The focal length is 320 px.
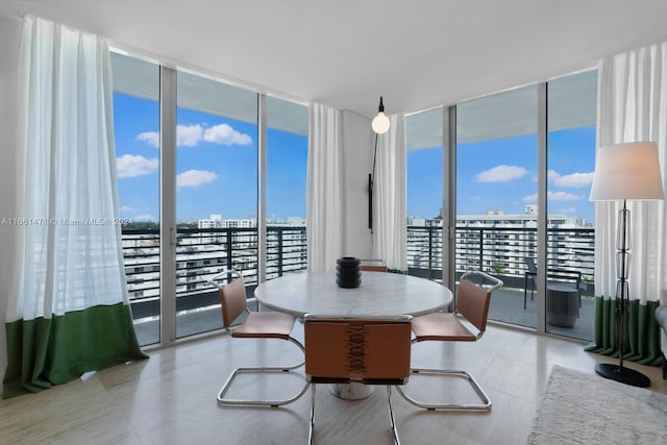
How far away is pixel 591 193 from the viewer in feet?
8.16

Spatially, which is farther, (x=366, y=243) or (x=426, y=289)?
(x=366, y=243)

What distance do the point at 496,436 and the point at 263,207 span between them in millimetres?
2843

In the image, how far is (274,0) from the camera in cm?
206

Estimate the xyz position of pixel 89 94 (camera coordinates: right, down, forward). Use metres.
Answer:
(-1.87, -0.98, 2.44)

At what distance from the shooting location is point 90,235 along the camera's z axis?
243 centimetres

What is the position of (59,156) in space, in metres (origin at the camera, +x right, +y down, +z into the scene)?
(-1.99, -0.48, 2.32)

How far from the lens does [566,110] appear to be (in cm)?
377

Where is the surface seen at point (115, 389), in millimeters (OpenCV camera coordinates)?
(-1512, 1155, 2209)

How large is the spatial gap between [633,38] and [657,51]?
304mm

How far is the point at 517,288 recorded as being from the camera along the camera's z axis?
13.5 ft

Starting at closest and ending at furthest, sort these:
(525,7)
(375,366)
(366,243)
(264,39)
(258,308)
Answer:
(375,366), (525,7), (264,39), (258,308), (366,243)

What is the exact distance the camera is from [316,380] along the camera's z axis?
1.49m

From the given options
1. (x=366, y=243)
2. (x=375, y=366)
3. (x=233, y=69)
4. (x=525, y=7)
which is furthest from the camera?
(x=366, y=243)

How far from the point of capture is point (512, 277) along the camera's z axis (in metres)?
4.07

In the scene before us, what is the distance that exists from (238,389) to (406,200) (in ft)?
10.1

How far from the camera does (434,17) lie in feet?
7.26

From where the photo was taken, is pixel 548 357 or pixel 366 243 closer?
pixel 548 357

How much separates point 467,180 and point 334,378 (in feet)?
10.6

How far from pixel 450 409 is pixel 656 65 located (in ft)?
10.3

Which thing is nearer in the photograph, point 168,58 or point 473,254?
point 168,58

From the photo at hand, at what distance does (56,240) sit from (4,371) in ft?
3.02

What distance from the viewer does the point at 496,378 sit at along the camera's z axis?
7.75ft
